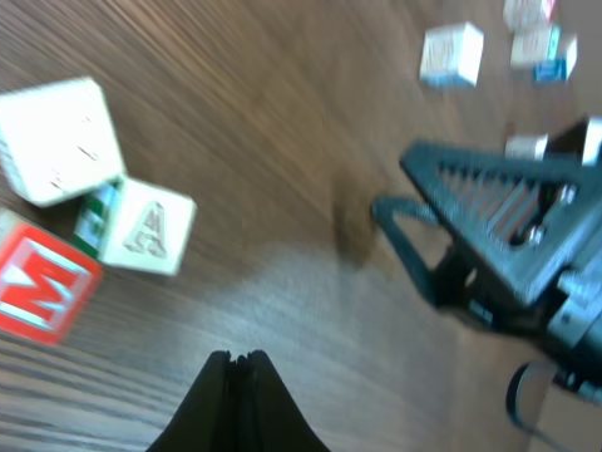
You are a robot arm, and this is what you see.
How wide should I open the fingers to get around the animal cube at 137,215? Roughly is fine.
Looks like 0.04 meters.
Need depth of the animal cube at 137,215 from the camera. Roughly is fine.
It's about 0.14 meters away.
